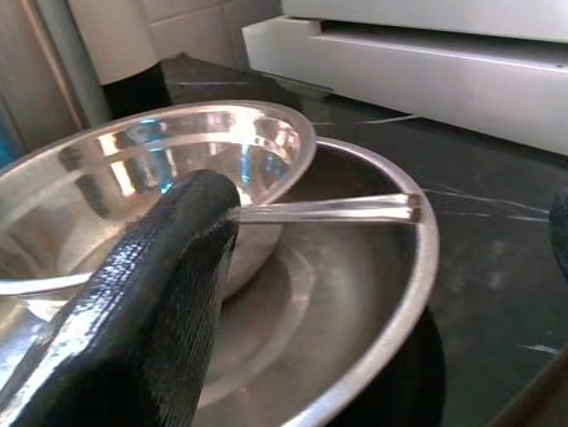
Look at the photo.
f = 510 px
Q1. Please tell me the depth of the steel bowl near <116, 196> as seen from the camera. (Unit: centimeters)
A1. 23.4 centimeters

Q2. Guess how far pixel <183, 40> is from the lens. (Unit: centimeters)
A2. 64.5 centimeters

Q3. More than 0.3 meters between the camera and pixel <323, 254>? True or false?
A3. false

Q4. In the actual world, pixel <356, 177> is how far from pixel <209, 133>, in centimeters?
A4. 7.1 centimeters

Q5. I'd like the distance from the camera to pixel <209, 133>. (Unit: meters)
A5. 0.233 meters

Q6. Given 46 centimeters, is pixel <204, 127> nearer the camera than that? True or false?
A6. true

